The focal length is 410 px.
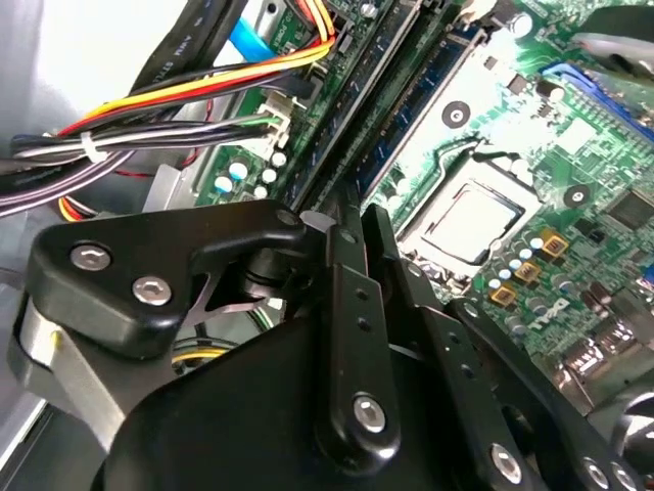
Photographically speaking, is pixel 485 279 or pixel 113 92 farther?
pixel 485 279

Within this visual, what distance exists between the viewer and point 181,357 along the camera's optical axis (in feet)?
0.65

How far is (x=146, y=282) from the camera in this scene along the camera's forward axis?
7.4cm

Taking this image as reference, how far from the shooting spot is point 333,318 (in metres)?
0.08

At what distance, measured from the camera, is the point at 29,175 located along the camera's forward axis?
12.1 centimetres

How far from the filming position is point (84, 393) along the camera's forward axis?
0.07 m

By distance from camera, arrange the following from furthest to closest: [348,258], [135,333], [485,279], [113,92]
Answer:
[485,279]
[113,92]
[348,258]
[135,333]

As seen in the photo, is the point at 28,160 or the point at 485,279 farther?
the point at 485,279

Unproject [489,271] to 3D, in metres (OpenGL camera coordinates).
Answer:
(0.086, -0.015, -0.211)

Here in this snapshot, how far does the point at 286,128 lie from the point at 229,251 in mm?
83

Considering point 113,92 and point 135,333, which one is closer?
point 135,333

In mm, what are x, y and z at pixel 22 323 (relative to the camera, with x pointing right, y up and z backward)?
(-58, -16, -76)

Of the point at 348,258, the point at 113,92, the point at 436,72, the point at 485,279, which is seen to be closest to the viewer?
the point at 348,258

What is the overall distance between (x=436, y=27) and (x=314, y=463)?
0.483ft

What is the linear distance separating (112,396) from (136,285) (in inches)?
0.74

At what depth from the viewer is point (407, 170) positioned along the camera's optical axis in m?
0.18

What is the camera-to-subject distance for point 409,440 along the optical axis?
0.237 ft

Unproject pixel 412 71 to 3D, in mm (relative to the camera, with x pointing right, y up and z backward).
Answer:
(33, 66, -155)

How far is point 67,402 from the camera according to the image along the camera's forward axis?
7.8cm

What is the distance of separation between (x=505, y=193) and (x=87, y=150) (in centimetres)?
16.6

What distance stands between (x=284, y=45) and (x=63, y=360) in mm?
130

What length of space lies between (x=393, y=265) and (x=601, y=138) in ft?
0.40

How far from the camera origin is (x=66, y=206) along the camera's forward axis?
161 millimetres
